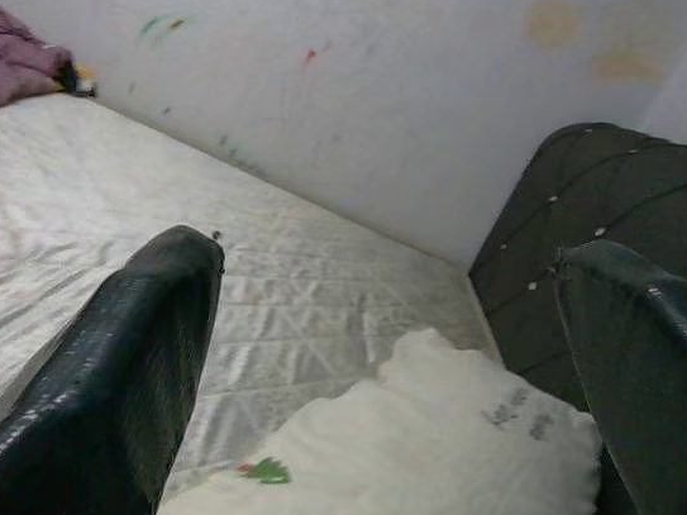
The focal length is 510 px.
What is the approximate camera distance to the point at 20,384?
0.057 metres

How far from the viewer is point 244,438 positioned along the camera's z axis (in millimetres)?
635

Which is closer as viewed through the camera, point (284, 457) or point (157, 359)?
point (157, 359)

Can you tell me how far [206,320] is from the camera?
3.64 inches

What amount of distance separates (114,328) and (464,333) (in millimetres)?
1163

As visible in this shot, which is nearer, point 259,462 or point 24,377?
point 24,377

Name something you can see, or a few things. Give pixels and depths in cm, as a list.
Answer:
- pillow [400,468]: 47.3 cm

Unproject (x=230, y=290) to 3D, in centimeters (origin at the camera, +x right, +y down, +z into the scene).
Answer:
(-19.8, 5.7, 91.1)

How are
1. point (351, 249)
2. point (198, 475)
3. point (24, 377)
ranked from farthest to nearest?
point (351, 249) → point (198, 475) → point (24, 377)

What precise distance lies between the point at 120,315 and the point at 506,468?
0.552 metres

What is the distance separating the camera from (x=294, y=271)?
1084mm

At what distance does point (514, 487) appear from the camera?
0.515m

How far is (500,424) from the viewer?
23.42 inches

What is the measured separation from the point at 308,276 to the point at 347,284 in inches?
3.93

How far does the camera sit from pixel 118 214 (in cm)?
97.1

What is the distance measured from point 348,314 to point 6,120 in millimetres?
865

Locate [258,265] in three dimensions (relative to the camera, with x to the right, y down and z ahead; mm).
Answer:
(-170, 15, 1038)

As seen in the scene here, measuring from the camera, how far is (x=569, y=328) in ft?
0.335
